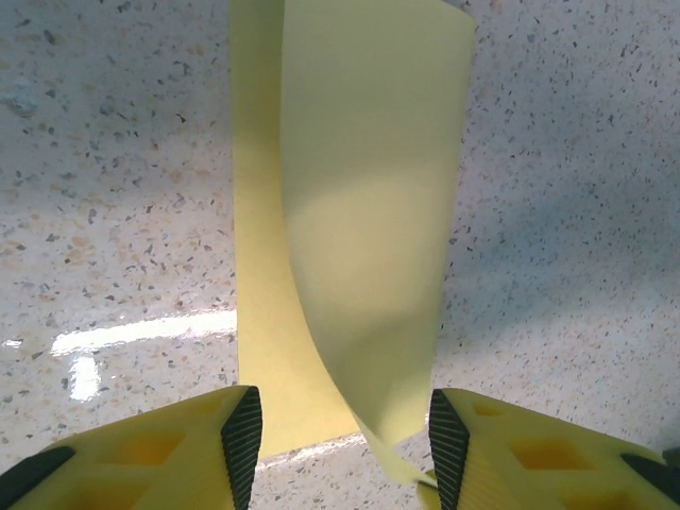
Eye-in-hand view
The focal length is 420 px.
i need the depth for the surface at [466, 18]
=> About 16.5cm
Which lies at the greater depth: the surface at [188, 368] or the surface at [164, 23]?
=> The surface at [188, 368]
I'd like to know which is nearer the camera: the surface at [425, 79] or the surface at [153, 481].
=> The surface at [153, 481]
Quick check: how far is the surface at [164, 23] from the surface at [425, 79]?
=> About 9.7cm
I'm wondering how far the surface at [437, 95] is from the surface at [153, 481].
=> About 16.3cm
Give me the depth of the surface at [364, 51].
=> About 15.2cm
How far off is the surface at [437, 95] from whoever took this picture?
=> About 17.0cm
